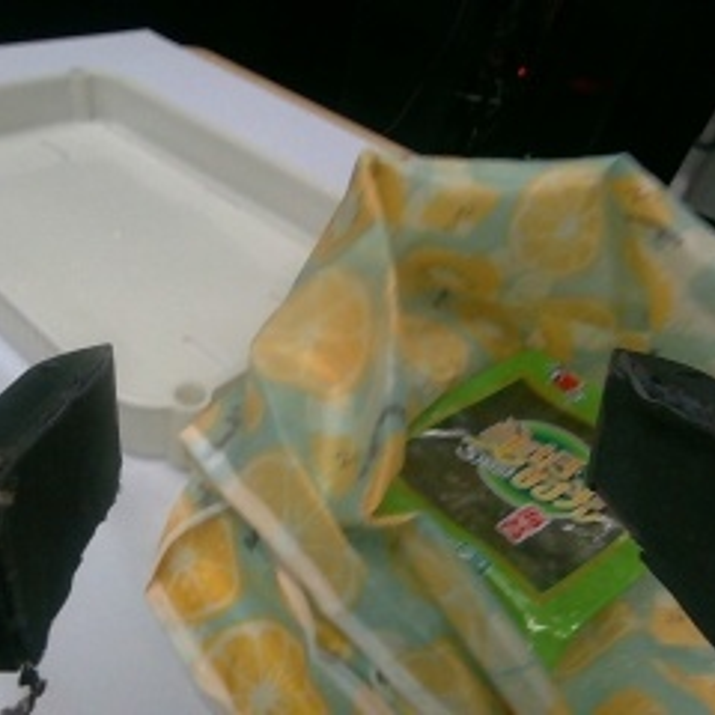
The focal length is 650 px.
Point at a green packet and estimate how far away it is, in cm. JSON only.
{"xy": [499, 439], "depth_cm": 27.5}
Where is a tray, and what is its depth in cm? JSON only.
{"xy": [114, 230], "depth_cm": 39.3}
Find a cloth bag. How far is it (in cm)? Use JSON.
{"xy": [484, 260], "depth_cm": 27.4}
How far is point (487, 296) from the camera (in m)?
0.295
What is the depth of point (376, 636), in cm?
17.7
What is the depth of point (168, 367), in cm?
31.0
